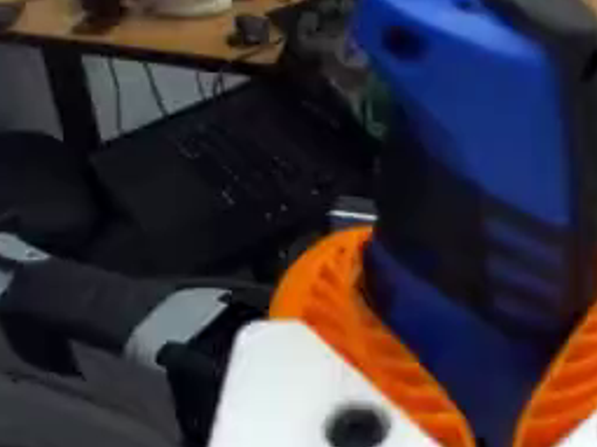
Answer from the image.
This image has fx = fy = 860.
<question>is the spot at pixel column 3, row 15 nearer to camera compared to the spot at pixel column 101, row 62
(yes/no)</question>
<answer>yes</answer>
<question>I want the one farther from the camera, the spot at pixel column 64, row 17 or the spot at pixel column 263, row 186.</question>
<answer>the spot at pixel column 64, row 17</answer>
<question>What's the camera's distance to the spot at pixel column 153, row 296?</question>
<answer>0.46 meters</answer>
<question>Of the spot at pixel column 83, row 370 and the spot at pixel column 80, row 33, is the latter farther from the camera? (yes/no)</question>
<answer>yes</answer>
<question>How much is the distance from the spot at pixel column 80, row 33 to the spot at pixel column 64, row 17?</question>
<answer>0.14 meters</answer>
